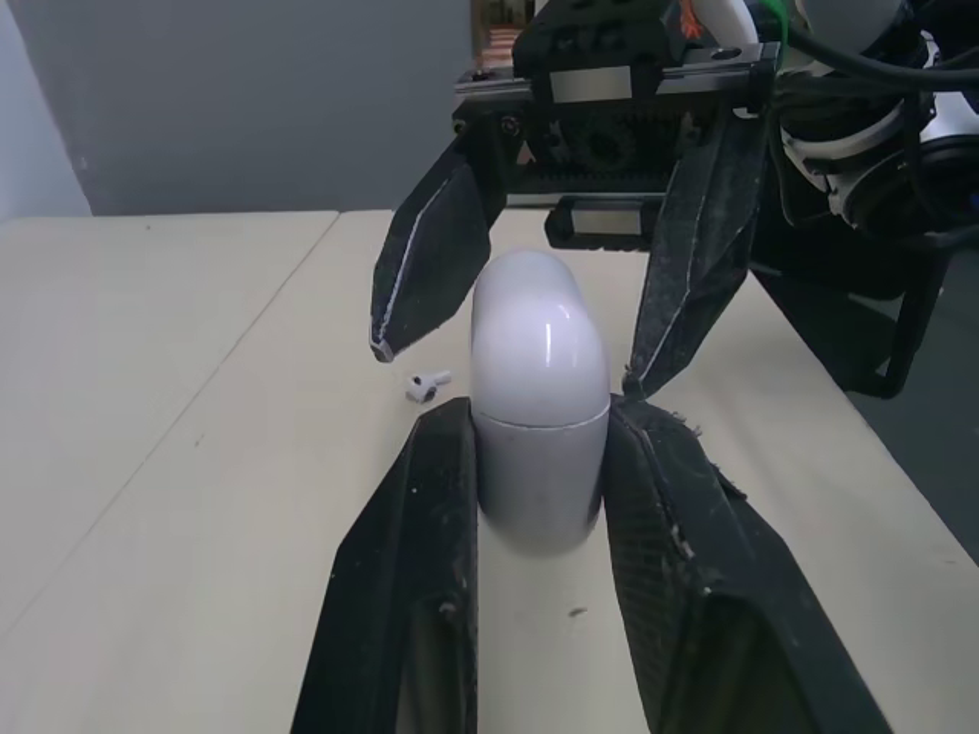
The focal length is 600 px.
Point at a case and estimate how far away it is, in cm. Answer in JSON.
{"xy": [531, 398], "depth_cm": 8.0}
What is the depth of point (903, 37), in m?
0.23
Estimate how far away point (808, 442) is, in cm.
31.5
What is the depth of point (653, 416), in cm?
8.3
